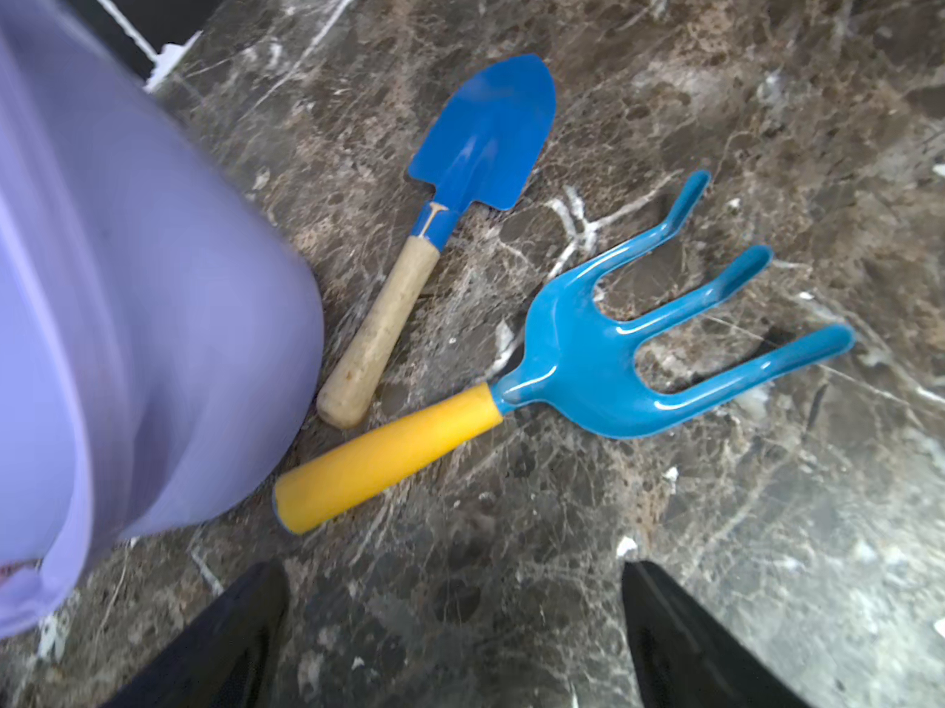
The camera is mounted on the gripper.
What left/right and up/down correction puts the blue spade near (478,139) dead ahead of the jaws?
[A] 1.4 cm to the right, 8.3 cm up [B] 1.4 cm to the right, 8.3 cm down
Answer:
[A] 1.4 cm to the right, 8.3 cm up
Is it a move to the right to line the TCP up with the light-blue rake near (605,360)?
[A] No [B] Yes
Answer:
[B] Yes
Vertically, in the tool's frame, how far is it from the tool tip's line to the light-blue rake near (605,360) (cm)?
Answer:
1.0 cm up.
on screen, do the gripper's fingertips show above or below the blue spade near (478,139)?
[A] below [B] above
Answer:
[A] below
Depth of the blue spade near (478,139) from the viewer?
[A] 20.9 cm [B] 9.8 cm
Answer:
[A] 20.9 cm
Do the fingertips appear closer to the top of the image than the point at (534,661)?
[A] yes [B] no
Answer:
[A] yes
